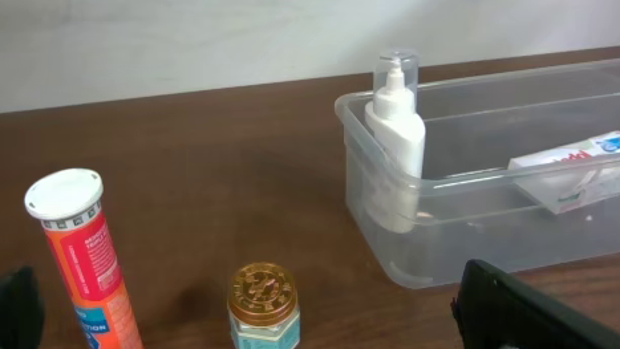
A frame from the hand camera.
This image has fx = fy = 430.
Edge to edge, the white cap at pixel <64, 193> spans 3.4 cm.
